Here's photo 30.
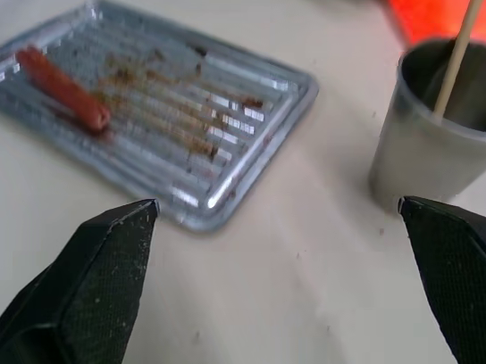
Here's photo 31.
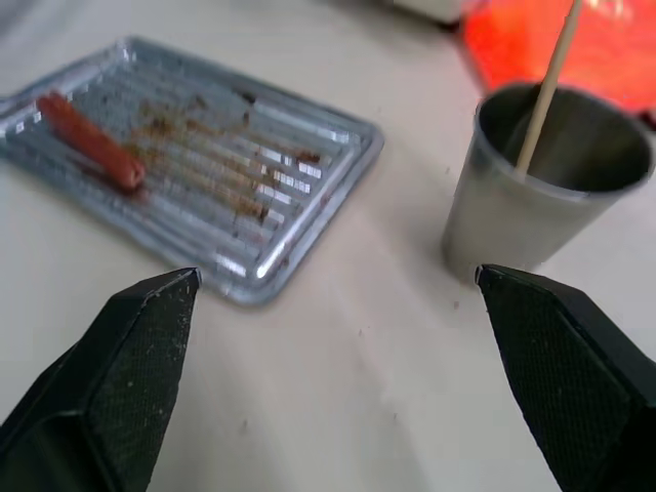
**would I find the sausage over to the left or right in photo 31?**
Left

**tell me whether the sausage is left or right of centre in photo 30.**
Left

